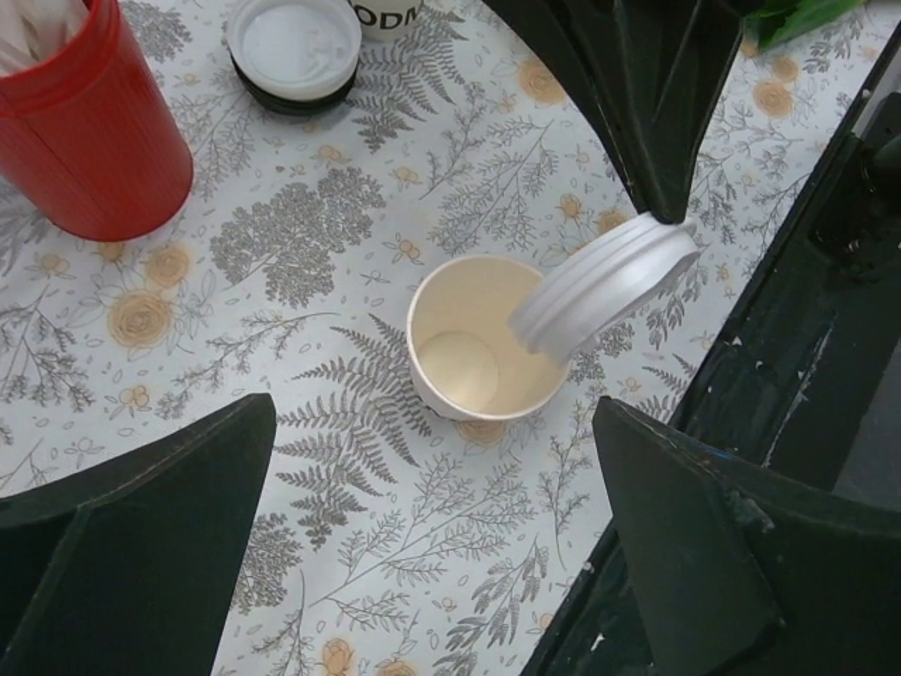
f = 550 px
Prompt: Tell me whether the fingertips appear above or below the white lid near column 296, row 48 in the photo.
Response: below

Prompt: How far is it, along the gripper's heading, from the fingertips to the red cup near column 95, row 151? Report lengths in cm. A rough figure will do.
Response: 18

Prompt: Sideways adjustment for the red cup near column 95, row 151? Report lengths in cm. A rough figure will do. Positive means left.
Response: 18

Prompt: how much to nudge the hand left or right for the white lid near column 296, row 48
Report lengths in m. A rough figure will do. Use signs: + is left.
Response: 0.10

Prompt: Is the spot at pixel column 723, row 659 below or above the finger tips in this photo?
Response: below

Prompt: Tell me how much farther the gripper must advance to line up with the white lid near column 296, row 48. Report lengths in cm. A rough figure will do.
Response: 34

